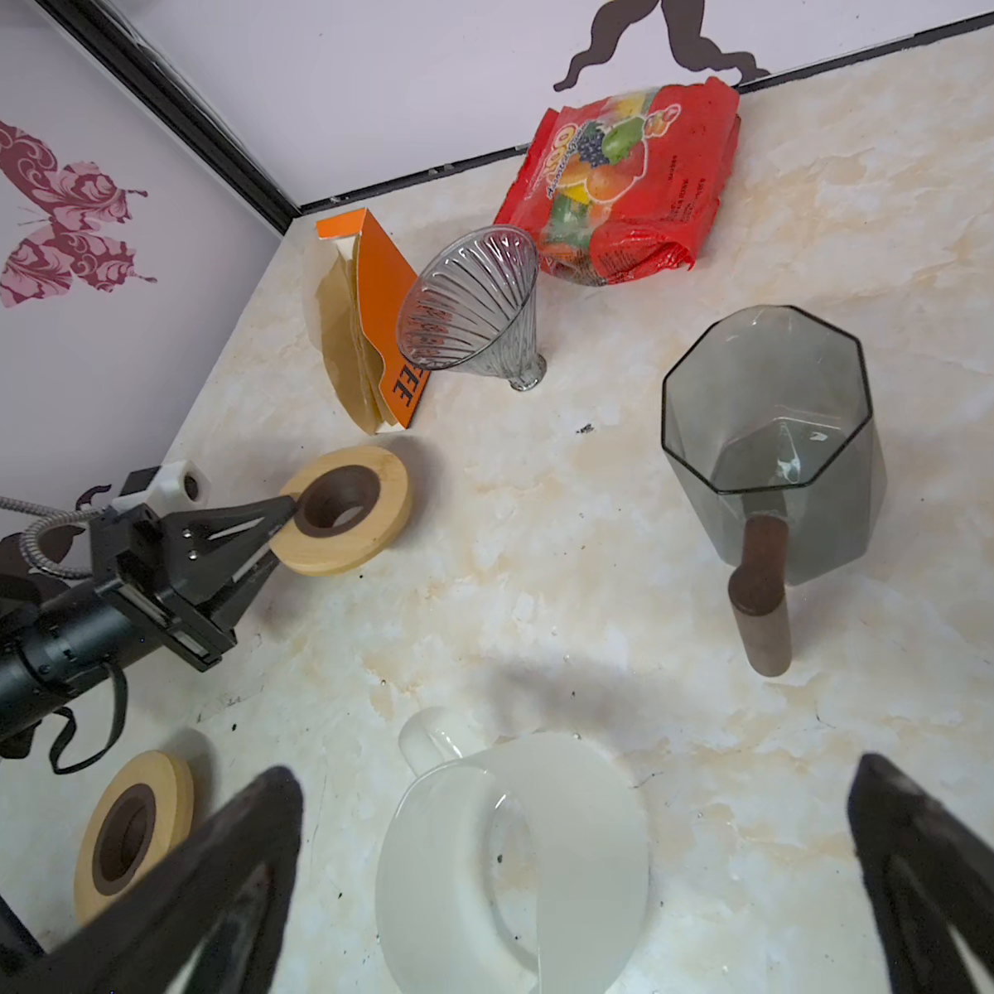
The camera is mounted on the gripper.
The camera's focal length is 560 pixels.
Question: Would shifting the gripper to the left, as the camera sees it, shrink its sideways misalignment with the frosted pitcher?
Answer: yes

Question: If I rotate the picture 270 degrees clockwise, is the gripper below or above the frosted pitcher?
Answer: above

